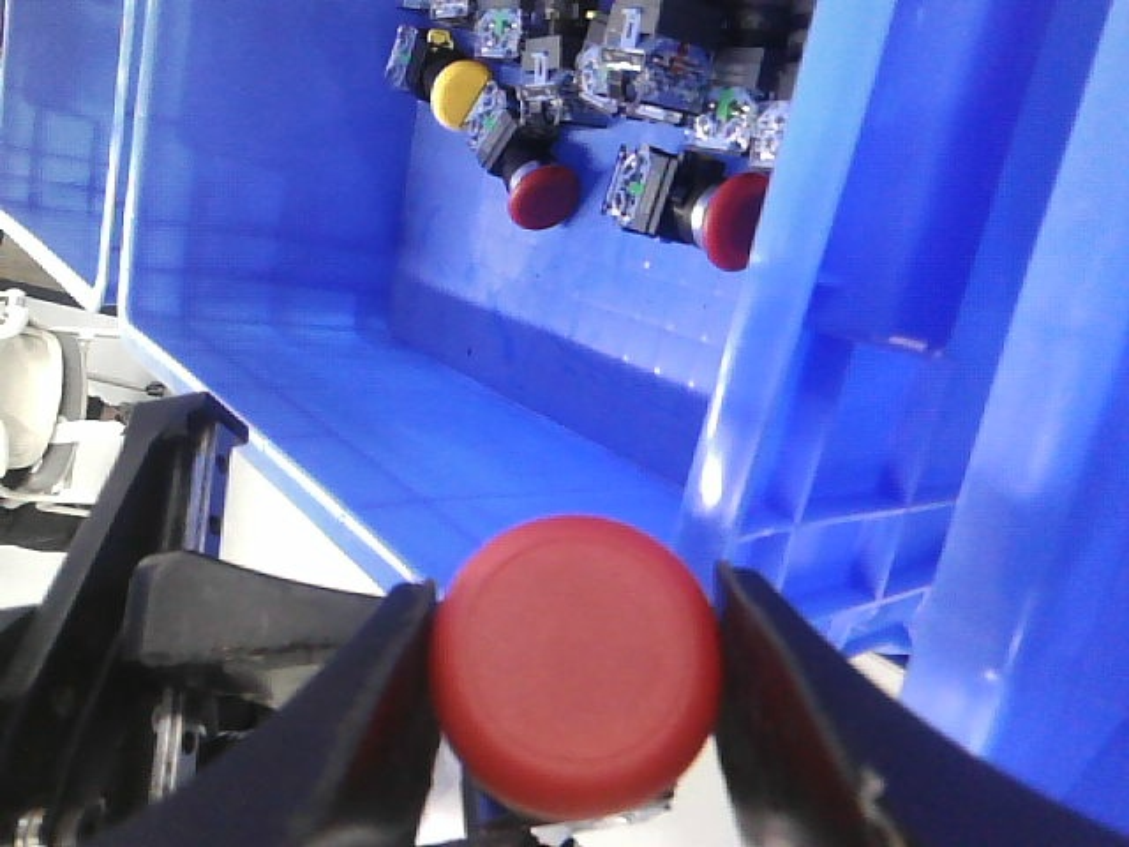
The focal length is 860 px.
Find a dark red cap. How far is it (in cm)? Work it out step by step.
Pixel: (734, 207)
Edges: (719, 266), (743, 174)
Size in the image = √((743 - 719)² + (266 - 174)²) = 95 px
Actual size ≈ 3.7 cm
Depth = focal length × actual size / size in the image = 860 × 3.7 / 95 = 33.5 cm
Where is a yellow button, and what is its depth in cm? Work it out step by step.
Pixel: (464, 78)
Edges: (437, 120), (474, 61)
Size in the image = √((474 - 437)² + (120 - 61)²) = 70 px
Actual size ≈ 3.6 cm
Depth = focal length × actual size / size in the image = 860 × 3.6 / 70 = 44.2 cm
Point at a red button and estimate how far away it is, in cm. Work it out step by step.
Pixel: (577, 653)
Edges: (431, 668), (720, 668)
Size in the image = 720 - 431 = 289 px
Actual size ≈ 3.4 cm
Depth = focal length × actual size / size in the image = 860 × 3.4 / 289 = 10.1 cm
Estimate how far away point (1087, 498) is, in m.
0.126
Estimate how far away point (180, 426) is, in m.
0.184
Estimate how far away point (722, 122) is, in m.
0.341
